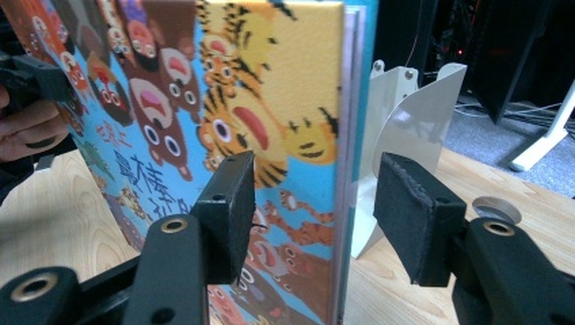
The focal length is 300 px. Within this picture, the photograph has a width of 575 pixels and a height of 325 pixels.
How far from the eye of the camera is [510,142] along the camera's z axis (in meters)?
1.487

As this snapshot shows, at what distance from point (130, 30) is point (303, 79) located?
81 mm

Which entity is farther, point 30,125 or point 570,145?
point 570,145

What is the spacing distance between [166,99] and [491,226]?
0.428 ft

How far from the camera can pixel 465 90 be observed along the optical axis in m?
1.887

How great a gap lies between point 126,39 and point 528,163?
1.654m

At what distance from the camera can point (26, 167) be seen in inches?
11.93

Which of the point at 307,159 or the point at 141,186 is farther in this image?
the point at 141,186

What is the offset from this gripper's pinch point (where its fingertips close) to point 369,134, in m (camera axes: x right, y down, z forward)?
(0.091, -0.043, 0.241)

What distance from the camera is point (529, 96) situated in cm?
160.8

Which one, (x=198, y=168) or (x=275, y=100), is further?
(x=198, y=168)

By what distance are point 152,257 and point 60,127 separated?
297 mm

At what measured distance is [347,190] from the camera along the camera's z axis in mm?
101

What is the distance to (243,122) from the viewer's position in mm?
103

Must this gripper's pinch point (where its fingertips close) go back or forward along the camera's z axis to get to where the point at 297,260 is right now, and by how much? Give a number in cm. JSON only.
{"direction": "forward", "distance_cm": 1.8}

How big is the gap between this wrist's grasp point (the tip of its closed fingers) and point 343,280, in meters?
0.043

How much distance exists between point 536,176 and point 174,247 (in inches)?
64.57

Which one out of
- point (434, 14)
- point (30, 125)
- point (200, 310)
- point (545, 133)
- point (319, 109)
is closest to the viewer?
point (200, 310)

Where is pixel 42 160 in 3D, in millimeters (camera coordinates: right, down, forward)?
(-433, -5, 519)

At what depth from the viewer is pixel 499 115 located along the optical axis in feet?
4.648

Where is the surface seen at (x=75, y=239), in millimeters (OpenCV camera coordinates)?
(-262, 94, 362)

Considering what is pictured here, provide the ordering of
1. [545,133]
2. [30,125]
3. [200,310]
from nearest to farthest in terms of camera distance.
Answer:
1. [200,310]
2. [30,125]
3. [545,133]

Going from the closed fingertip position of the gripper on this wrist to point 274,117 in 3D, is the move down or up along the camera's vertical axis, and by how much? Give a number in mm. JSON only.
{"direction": "up", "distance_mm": 25}

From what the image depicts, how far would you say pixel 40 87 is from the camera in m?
0.203

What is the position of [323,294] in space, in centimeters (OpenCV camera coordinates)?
(1.6, 5.7, 12.6)

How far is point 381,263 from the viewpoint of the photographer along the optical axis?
30.3 cm

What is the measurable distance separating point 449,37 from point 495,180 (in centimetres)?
169.0
